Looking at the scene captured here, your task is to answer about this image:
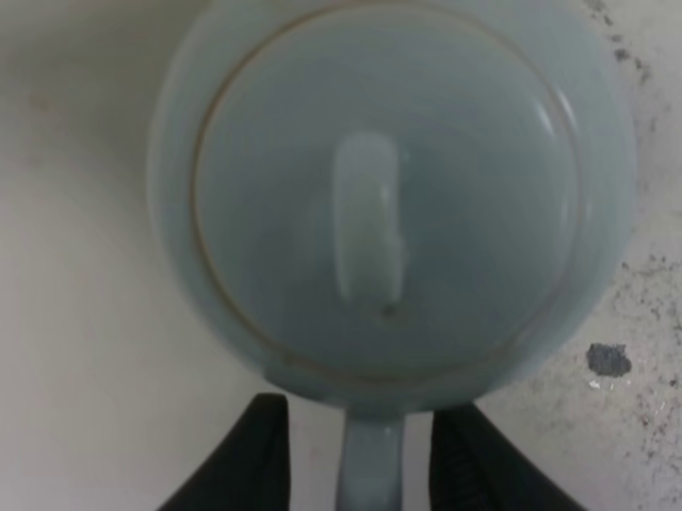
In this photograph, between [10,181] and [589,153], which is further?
[10,181]

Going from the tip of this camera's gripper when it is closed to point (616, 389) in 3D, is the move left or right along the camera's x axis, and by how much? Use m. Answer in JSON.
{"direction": "right", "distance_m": 0.062}

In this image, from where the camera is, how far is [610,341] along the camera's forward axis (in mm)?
156

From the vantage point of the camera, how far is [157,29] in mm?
149

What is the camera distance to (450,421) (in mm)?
107

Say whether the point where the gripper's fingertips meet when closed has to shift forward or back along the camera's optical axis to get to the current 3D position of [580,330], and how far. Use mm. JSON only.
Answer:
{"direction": "forward", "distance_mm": 32}

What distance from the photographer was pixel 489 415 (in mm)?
165

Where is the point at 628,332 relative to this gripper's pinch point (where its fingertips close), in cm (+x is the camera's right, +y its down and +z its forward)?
(6.3, -1.3, 3.1)

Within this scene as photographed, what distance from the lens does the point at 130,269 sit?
16.6 centimetres

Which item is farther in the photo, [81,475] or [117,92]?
[81,475]

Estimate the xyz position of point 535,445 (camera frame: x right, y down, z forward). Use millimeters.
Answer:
(48, 47, 166)

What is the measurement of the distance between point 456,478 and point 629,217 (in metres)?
0.078

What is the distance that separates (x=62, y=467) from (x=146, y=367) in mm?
42

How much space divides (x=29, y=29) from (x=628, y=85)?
0.136m

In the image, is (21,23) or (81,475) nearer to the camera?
(21,23)

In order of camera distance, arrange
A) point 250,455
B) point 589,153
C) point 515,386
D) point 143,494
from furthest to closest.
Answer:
point 143,494 > point 515,386 > point 589,153 > point 250,455

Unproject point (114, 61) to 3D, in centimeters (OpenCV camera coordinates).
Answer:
(-5.4, -4.6, 15.2)

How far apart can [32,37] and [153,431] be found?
104 mm

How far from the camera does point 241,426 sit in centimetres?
10.4

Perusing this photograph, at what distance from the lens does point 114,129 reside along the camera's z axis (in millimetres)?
156

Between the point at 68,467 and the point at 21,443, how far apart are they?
15mm

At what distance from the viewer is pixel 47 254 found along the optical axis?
167mm

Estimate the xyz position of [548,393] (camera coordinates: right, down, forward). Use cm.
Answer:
(5.0, 3.3, 16.1)

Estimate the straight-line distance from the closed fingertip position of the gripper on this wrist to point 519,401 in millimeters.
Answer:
56

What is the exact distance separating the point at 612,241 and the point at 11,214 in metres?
0.147

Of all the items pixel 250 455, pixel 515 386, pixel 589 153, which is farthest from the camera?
pixel 515 386

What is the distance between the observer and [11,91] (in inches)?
6.17
